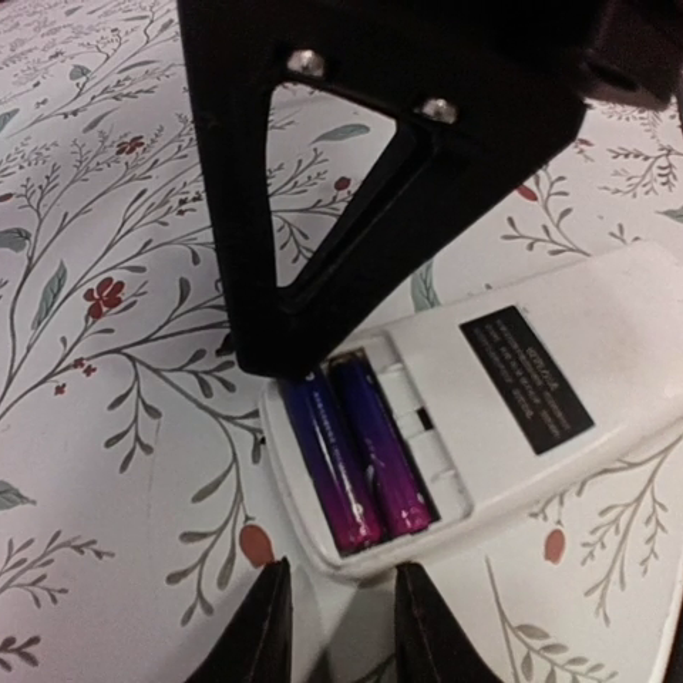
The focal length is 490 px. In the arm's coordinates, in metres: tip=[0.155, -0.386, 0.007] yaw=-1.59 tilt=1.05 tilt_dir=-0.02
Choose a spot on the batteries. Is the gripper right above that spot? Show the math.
Batteries: pixel (353, 456)
Spot straight below the gripper: (343, 580)
Error right in the picture ≈ 0.003 m
Error up in the picture ≈ 0.025 m
Picture right, in the arm's axes = (cos(yaw), sin(yaw)) = (cos(-1.59), sin(-1.59)) = (-0.019, -1.000)
Picture up, in the arm's axes = (-sin(yaw), cos(yaw)) = (1.000, -0.019)
Move = error right · picture right + error up · picture up = 0.003 · (-0.019, -1.000) + 0.025 · (1.000, -0.019) = (0.025, -0.003) m
Goal = tip + move = (0.155, -0.386) + (0.025, -0.003) = (0.180, -0.389) m
Distance to move = √(0.025² + (-0.003)²) = 0.025 m
Lined up (within 0.02 m)? 0.025 ≥ 0.02, so no
